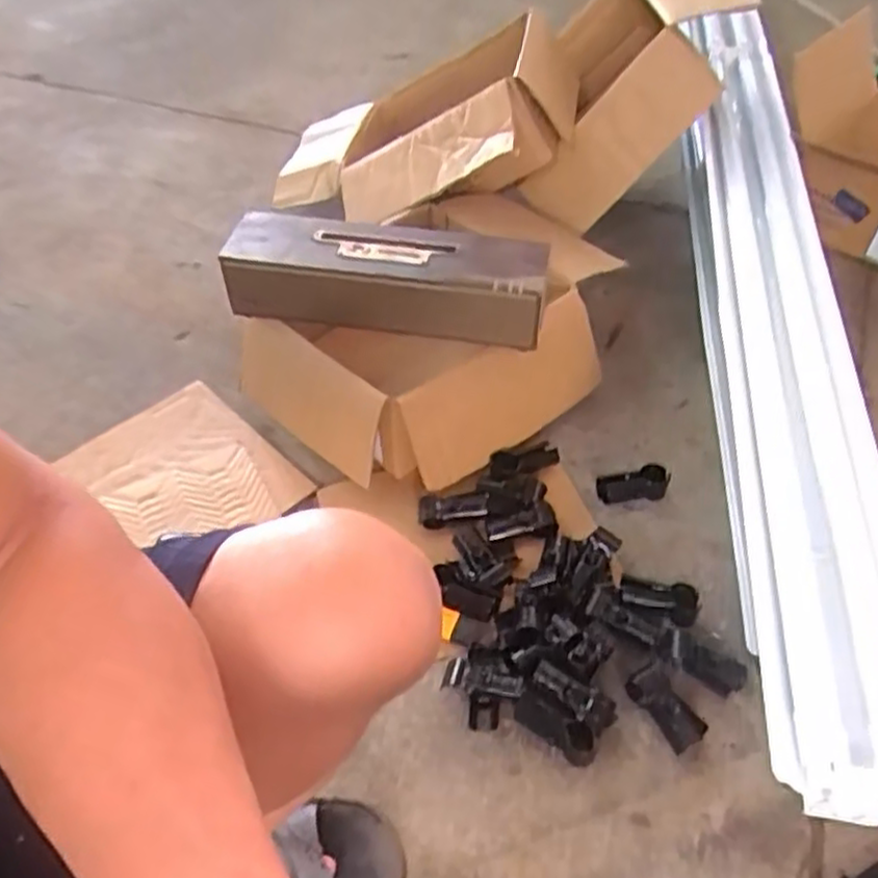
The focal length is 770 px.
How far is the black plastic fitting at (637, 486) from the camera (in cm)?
91.2
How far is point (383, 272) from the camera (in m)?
0.893
